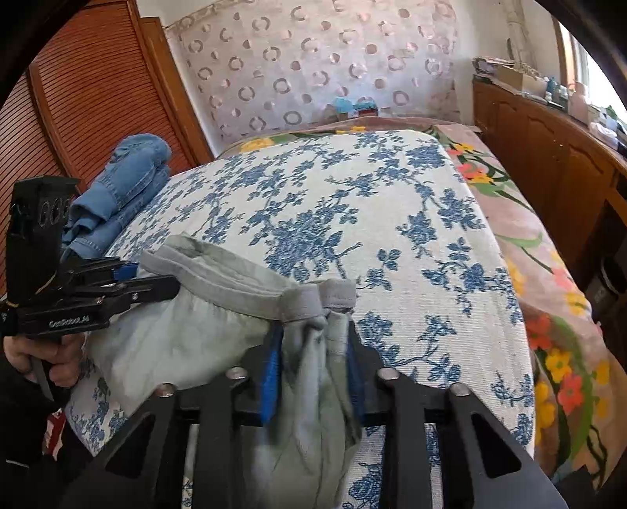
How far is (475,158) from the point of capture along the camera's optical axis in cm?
71.2

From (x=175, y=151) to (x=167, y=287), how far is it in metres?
1.27

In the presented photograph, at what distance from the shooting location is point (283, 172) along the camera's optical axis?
0.29 m

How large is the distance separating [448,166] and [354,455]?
0.28m

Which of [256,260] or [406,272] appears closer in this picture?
[406,272]

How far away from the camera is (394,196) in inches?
8.21

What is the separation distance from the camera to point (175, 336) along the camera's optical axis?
0.15 metres

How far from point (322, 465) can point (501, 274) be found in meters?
0.16

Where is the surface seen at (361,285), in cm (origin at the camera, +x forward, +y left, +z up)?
(15.3, -3.2, -1.1)

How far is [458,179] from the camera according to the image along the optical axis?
0.680 feet

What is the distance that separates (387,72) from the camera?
131.4cm

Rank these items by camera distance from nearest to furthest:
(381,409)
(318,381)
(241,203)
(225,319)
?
(381,409), (318,381), (225,319), (241,203)

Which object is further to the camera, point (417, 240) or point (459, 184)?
point (459, 184)

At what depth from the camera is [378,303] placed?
0.14 metres

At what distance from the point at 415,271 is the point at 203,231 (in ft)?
0.69

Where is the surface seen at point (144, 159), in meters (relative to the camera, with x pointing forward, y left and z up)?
(0.338, 0.308, 0.199)

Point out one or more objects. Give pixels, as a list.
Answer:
- flowered blanket [549, 313]
- slatted wooden door [90, 98]

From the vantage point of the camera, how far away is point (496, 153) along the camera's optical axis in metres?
1.20
